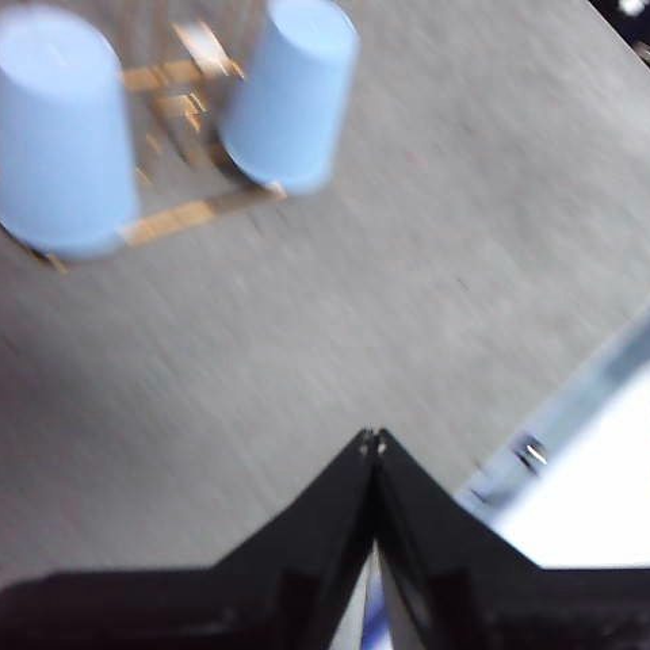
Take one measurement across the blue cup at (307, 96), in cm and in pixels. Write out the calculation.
Physical size ≈ 7.4 cm
Edges: (241, 81), (345, 105)
Apparent size = √((345 − 241)² + (105 − 81)²) = 107 px
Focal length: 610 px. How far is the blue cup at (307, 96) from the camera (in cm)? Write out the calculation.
Depth = focal length × physical size / apparent size = 610 × 7.4 / 107 = 42.2 cm
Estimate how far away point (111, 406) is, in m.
0.390
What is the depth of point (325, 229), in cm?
51.8
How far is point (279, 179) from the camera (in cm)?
46.3
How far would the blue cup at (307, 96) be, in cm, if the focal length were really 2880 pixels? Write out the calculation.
Depth = focal length × physical size / apparent size = 2880 × 7.4 / 107 = 199.2 cm
